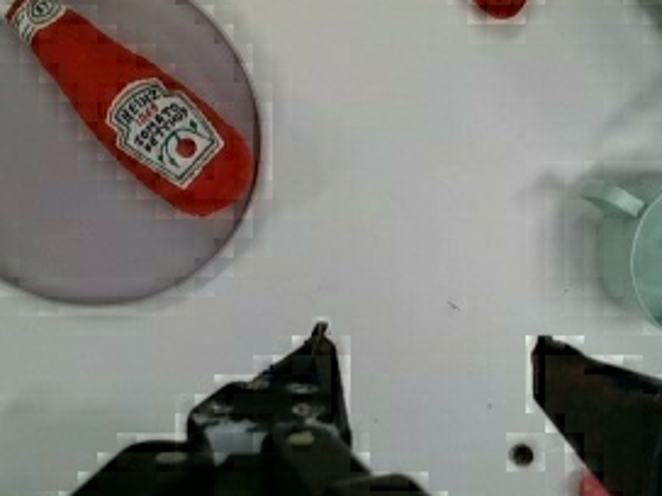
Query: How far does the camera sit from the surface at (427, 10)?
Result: 0.571 meters or so.
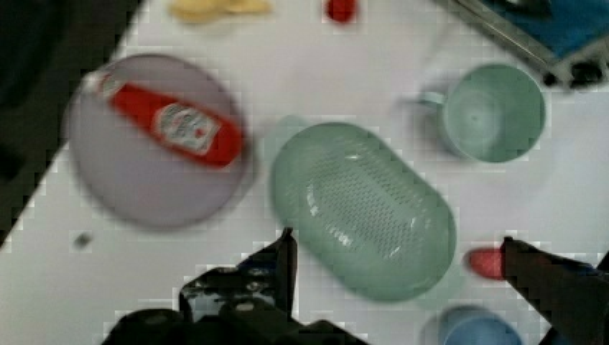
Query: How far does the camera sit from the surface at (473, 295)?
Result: 0.612 meters or so.
